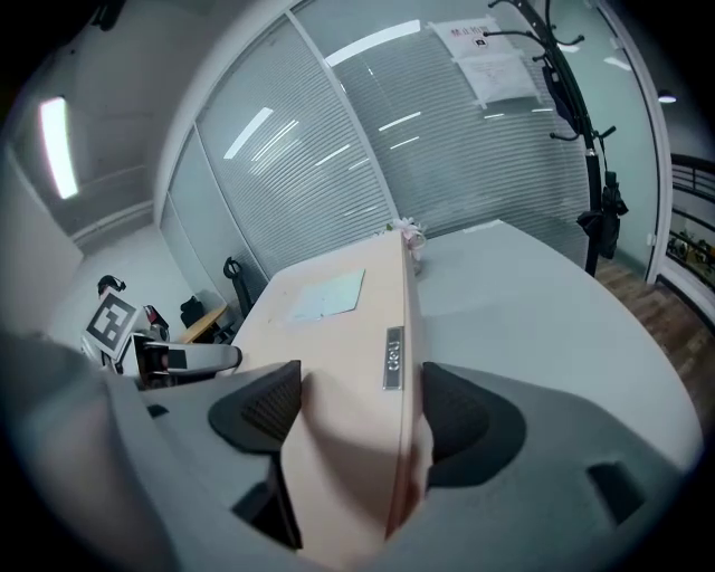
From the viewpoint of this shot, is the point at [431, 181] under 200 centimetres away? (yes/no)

yes

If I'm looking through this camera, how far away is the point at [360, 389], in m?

0.082 metres

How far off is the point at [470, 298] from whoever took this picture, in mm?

313 millimetres

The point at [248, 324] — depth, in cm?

16.0 centimetres

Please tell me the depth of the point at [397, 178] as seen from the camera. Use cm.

67.1 centimetres

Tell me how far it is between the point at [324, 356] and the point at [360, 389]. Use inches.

1.3 inches

